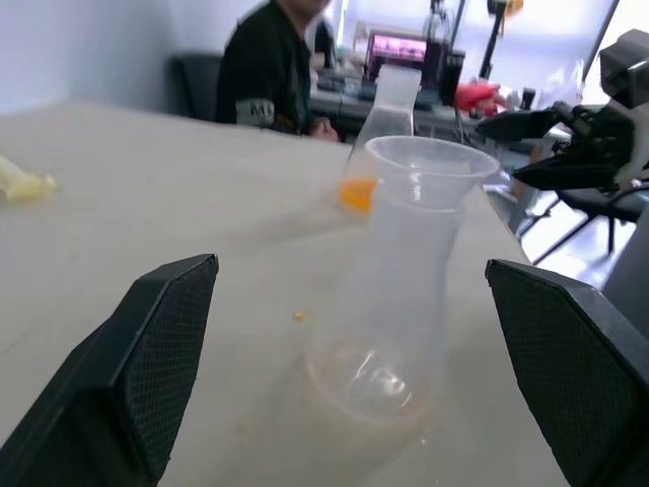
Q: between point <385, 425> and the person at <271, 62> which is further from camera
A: the person at <271, 62>
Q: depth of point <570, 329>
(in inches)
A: 2.7 in
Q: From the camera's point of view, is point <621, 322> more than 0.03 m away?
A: yes
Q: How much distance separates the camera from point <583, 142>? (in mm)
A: 302 mm
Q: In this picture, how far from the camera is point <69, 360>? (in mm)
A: 60 mm
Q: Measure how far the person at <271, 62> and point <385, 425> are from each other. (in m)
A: 0.885 m
